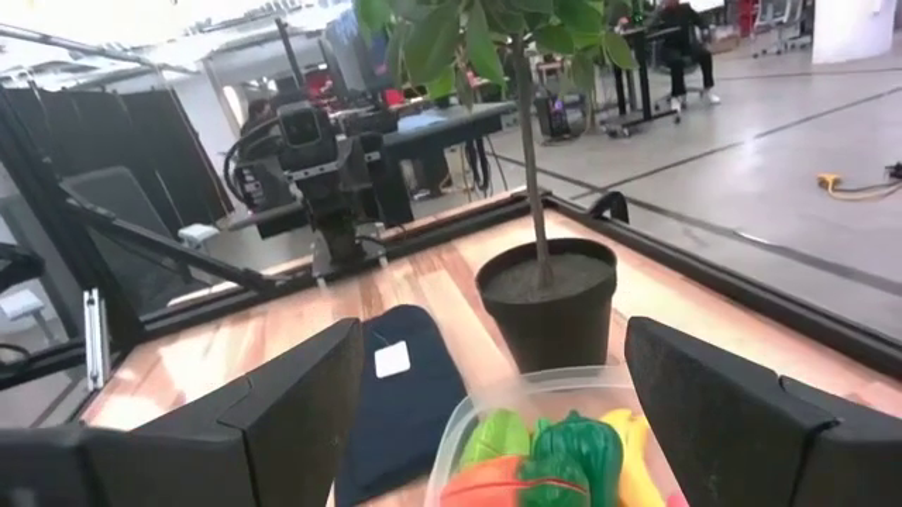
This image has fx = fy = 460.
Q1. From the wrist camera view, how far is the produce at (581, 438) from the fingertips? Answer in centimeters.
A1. 17.8

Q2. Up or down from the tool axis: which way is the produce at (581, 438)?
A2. down

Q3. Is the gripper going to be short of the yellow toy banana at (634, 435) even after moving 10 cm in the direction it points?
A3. Yep

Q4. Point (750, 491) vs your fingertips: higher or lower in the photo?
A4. Lower

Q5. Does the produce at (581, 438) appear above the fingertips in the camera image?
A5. Nope

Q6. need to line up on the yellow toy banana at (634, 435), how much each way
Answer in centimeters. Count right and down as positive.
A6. [11.1, 16.5]

